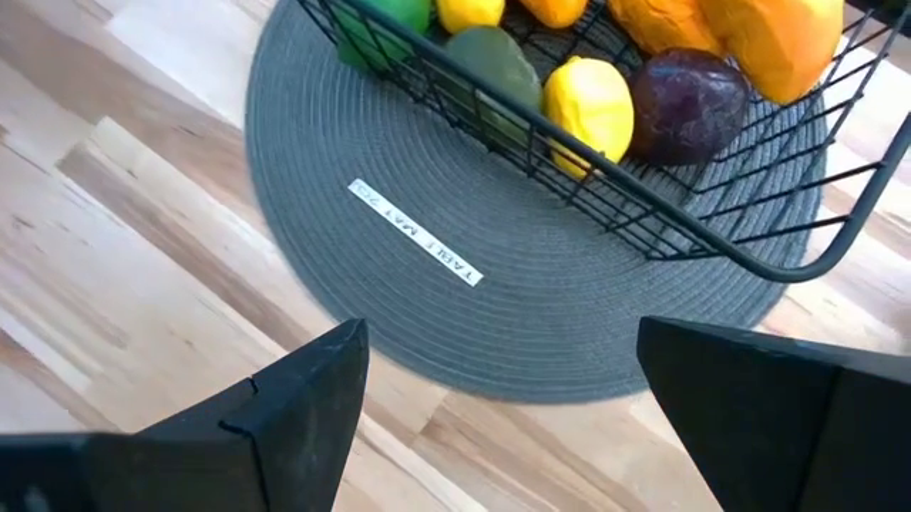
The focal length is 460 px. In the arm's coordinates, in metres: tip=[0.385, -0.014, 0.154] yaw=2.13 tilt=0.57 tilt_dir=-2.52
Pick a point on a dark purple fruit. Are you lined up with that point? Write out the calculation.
Dark purple fruit: pixel (688, 104)
Where the gripper would land: (494, 348)
Gap right in the image ≈ 0.101 m
Gap up in the image ≈ 0.124 m
Image right, in the arm's axes = (cos(yaw), sin(yaw)) = (cos(2.13), sin(2.13)) = (-0.531, 0.848)
Image up, in the arm's axes = (-sin(yaw), cos(yaw)) = (-0.848, -0.531)
Move = gap right * image right + gap up * image up = 0.101 * (-0.531, 0.848) + 0.124 * (-0.848, -0.531) = (-0.159, 0.020) m
Goal = tip + move = (0.385, -0.014) + (-0.159, 0.020) = (0.226, 0.006) m
Distance to move = sqrt((-0.159)^2 + 0.020^2) = 0.160 m
Lined up (within 0.02 m)? 0.160 >= 0.02, so no
